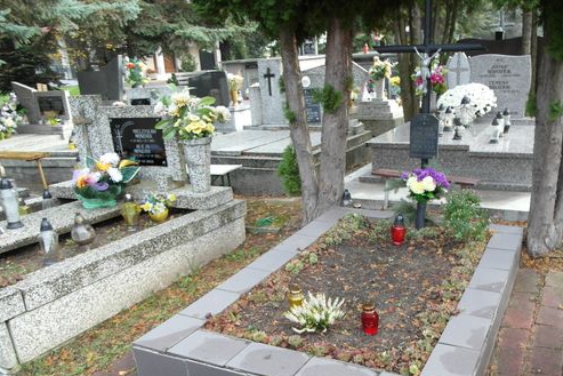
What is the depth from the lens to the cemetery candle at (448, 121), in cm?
573.0
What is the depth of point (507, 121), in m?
5.646
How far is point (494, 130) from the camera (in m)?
5.136
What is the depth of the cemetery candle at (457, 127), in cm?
521.0
